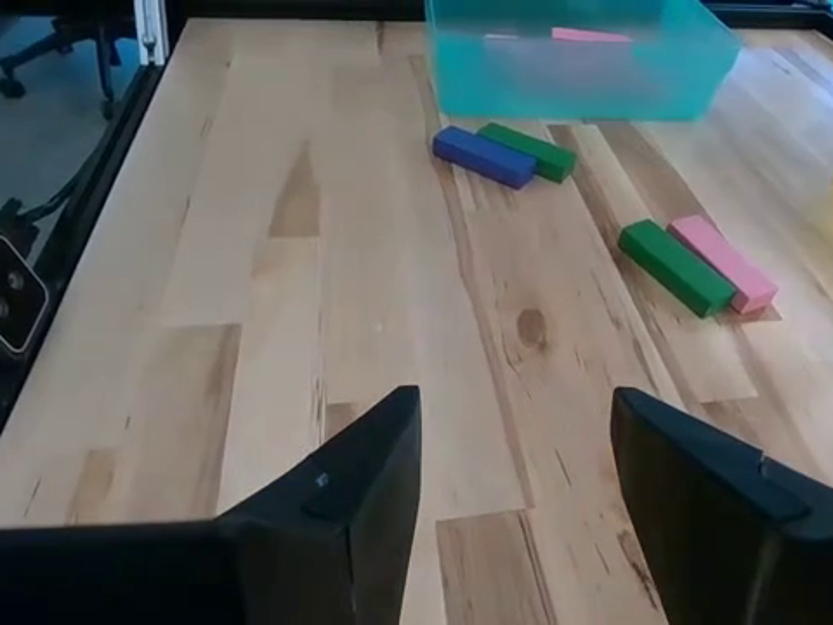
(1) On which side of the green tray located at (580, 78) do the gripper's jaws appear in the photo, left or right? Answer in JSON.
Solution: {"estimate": "left"}
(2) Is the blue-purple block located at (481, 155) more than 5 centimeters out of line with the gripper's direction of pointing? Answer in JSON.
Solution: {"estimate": false}
